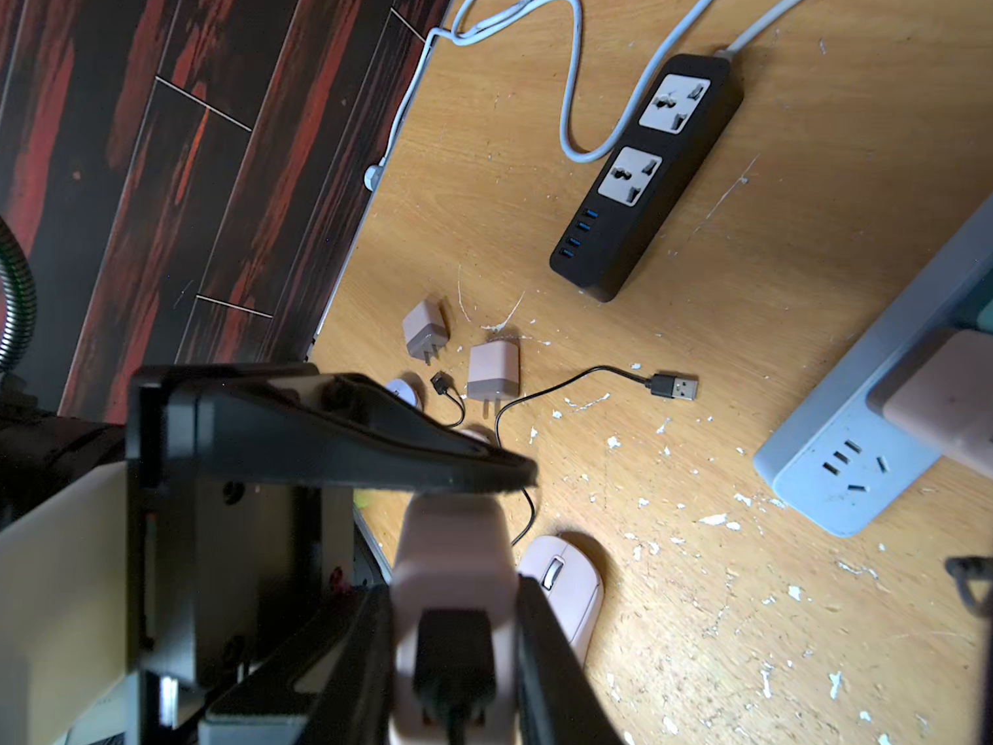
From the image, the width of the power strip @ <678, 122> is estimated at 2.1 inches.
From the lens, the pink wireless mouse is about 11.8 inches away.
